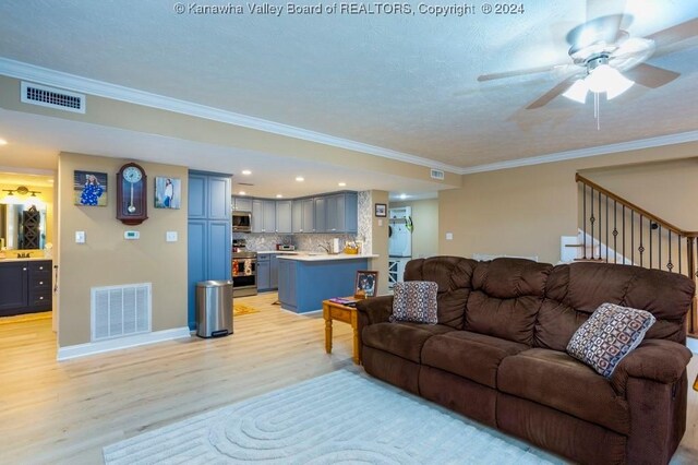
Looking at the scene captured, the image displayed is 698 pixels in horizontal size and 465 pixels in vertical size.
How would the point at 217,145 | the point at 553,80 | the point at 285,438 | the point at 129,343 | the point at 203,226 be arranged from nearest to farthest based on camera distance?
the point at 285,438 → the point at 553,80 → the point at 217,145 → the point at 129,343 → the point at 203,226

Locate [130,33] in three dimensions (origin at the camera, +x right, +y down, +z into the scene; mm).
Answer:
(-1334, -1214, 2193)

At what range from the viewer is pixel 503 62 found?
2574mm

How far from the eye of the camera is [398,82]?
2914 mm

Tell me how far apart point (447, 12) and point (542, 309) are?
7.49ft

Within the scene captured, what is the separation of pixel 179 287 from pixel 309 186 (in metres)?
2.84

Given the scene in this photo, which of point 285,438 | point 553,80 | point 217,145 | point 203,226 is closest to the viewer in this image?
point 285,438

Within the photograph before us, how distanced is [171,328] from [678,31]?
5.43 metres

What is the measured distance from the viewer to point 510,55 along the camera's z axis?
2.47 meters

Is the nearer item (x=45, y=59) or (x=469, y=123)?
(x=45, y=59)

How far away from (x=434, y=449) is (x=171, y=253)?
155 inches

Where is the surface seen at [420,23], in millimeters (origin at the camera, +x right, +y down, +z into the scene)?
(420, -1229, 2115)

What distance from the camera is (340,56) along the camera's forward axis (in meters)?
2.48

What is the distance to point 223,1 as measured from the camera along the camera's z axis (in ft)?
6.39

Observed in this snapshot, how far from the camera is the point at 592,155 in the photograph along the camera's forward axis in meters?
5.16

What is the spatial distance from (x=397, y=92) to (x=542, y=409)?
259 centimetres

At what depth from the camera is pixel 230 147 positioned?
3.75 metres

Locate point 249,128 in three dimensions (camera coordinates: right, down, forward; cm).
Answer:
(-107, -111, 384)

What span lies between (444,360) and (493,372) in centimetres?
37

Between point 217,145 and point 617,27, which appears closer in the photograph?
point 617,27

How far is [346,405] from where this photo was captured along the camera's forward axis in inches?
110

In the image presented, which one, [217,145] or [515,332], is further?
[217,145]

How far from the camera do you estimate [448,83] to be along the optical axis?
293 cm
